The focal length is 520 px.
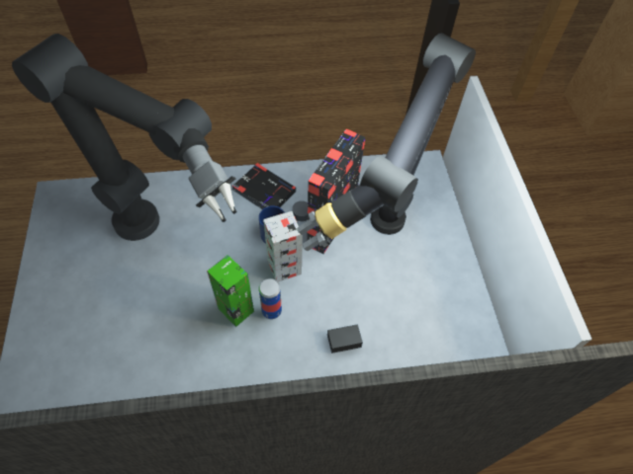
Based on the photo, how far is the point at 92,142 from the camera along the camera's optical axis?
4.008ft

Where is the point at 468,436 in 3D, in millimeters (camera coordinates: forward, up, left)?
(1131, -432, -327)

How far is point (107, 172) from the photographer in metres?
1.296

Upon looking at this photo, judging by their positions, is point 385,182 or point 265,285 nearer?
point 385,182

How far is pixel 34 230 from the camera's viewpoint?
1506 millimetres

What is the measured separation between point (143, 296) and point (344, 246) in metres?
0.567

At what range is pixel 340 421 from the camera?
2.849ft

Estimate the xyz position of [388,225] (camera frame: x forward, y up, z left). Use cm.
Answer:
(150.5, 3.3, -20.6)

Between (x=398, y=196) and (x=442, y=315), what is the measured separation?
0.528m

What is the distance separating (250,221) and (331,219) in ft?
1.811

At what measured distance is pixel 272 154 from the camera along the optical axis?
9.401ft

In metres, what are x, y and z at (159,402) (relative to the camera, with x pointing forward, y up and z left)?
(0.700, -0.221, 0.209)

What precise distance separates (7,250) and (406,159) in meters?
2.214

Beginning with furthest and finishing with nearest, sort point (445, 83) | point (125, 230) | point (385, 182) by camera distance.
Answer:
1. point (125, 230)
2. point (445, 83)
3. point (385, 182)

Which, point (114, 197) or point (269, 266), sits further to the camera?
point (269, 266)

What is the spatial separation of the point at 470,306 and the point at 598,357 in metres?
0.660

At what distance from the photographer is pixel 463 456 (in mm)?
1353

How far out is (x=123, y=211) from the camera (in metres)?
1.420

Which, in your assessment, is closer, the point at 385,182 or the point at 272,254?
the point at 385,182

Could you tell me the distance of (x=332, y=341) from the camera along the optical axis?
51.52 inches

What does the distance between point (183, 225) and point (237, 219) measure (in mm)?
158

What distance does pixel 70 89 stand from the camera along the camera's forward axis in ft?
3.611

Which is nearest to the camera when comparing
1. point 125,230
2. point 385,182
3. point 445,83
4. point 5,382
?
point 385,182
